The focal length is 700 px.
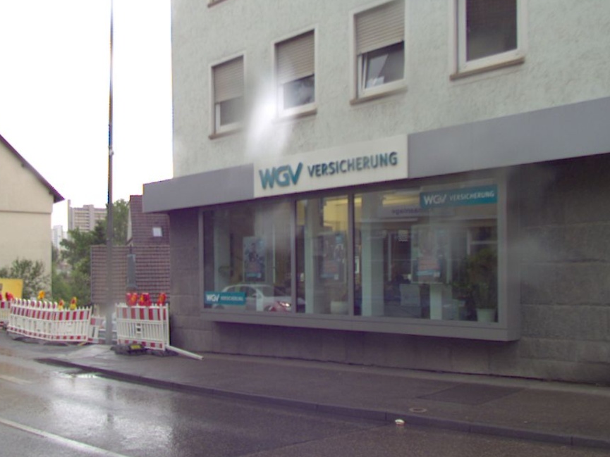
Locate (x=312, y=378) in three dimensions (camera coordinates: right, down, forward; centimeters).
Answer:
(11, 233, 1130)

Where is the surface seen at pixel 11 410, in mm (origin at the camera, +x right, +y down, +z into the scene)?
(-17993, 10895, 40560)

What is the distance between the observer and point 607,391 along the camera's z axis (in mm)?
9439

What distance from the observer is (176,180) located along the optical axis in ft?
49.0

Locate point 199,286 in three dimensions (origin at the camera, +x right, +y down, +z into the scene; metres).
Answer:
(-2.32, 1.22, 15.24)

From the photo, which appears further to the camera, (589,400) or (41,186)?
(41,186)

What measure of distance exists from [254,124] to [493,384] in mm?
6810

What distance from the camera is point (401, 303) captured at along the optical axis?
1324 centimetres

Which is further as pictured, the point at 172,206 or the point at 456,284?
the point at 172,206

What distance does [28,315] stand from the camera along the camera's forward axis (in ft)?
71.0

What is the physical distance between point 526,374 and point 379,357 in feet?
7.97

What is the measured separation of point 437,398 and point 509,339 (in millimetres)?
1569

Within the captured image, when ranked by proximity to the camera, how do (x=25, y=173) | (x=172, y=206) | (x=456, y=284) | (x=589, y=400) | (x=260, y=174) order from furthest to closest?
(x=25, y=173), (x=172, y=206), (x=260, y=174), (x=456, y=284), (x=589, y=400)

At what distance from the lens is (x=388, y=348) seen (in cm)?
1195

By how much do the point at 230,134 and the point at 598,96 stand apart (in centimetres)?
734

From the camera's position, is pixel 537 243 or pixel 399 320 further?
pixel 399 320

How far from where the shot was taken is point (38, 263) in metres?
42.8

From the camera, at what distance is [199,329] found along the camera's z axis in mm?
15126

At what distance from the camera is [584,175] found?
10.1 metres

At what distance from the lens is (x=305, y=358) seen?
13143mm

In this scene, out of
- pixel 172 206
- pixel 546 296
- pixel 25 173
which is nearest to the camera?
pixel 546 296

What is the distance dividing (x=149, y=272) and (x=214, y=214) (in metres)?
23.5

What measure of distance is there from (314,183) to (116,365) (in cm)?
526
